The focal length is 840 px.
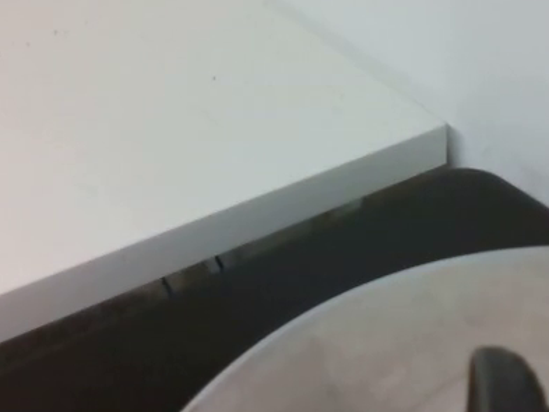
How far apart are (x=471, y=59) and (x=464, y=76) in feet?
0.051

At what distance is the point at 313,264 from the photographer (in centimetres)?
45.2

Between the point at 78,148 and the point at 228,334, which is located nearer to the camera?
the point at 228,334

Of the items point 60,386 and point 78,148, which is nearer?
point 60,386

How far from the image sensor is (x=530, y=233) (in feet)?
1.489

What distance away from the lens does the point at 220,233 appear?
0.523 metres

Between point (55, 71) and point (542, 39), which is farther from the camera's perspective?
point (55, 71)

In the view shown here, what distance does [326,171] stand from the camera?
0.537 meters

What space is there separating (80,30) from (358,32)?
0.260 m

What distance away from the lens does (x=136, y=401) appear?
15.31 inches

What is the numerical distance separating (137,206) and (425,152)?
7.65 inches

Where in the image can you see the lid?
(405, 388)

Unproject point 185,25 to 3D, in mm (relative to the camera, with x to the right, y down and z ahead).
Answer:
(-77, -156, 723)

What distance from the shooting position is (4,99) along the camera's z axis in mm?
655

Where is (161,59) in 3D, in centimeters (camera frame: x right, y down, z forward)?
(-9.2, -11.9, 68.1)

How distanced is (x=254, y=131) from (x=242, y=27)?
164 mm

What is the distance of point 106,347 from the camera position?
0.421 meters

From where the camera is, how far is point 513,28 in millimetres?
464
